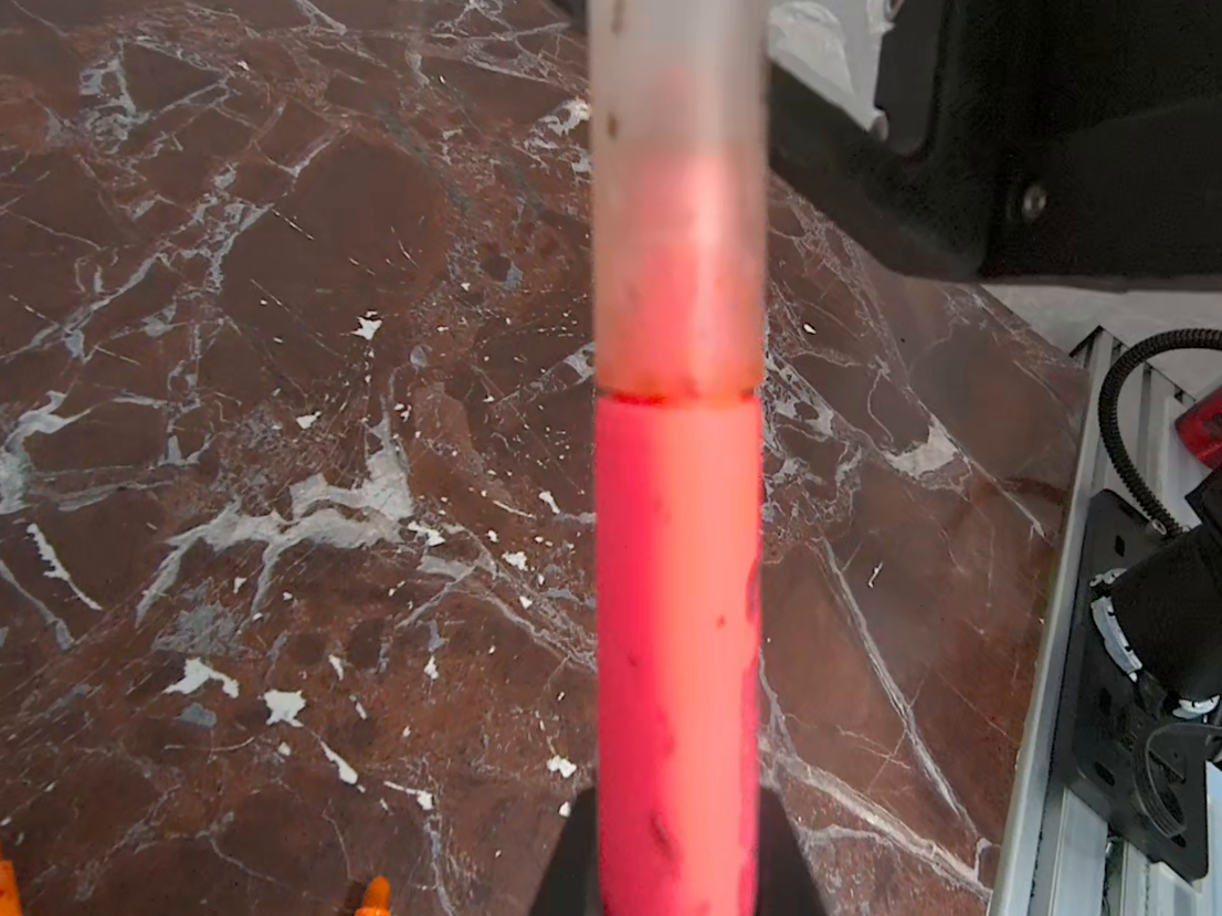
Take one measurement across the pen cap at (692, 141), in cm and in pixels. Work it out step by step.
Physical size ≈ 1.4 cm
Edge pixels: (592, 141), (766, 141)
Size in the image = 766 − 592 = 174 px
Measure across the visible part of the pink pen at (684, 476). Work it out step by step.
Physical size ≈ 1.4 cm
Edge pixels: (596, 476), (760, 476)
Size in the image = 760 − 596 = 164 px
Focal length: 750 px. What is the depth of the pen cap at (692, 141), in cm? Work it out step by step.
Distance from the camera = focal length × physical size / size in the image = 750 × 1.4 / 174 = 6.0 cm
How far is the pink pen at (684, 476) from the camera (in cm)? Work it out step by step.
Distance from the camera = focal length × physical size / size in the image = 750 × 1.4 / 164 = 6.4 cm
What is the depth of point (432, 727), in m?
0.222
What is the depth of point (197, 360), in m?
0.261
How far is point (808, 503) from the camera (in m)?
0.349
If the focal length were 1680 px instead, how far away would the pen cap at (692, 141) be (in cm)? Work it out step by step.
Distance from the camera = focal length × physical size / size in the image = 1680 × 1.4 / 174 = 13.5 cm
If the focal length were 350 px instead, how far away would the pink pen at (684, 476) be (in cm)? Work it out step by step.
Distance from the camera = focal length × physical size / size in the image = 350 × 1.4 / 164 = 3.0 cm
